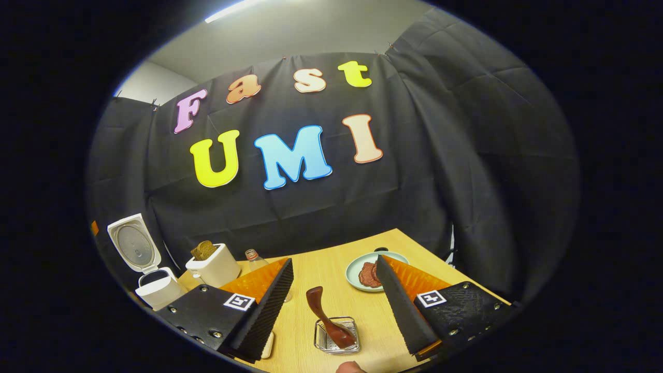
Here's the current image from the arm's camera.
Tell me the distance between the surface at (279, 127) and the surface at (306, 193). Answer in centimetres. A rough figure will do. Leave out the unit. -> 41
Tell me the distance between the surface at (246, 166) and the surface at (241, 199). Answer in centimetres. A rough figure will do. Leave out the unit. -> 19
Tell me the distance between the surface at (452, 261) and the surface at (286, 217). Answer in centimetres. A rough figure will do. Leave out the unit. -> 93
distance from camera to the surface at (246, 166) (centimetres)? A rough figure will do. Leave out the unit. -> 76
Guess how far the surface at (279, 127) is from the lens. Answer in centimetres. A rough figure will do. Leave out the unit. -> 78
How far off is the surface at (452, 261) from whoever took this picture (centimetres)? A rough figure will do. Leave out the unit. -> 65
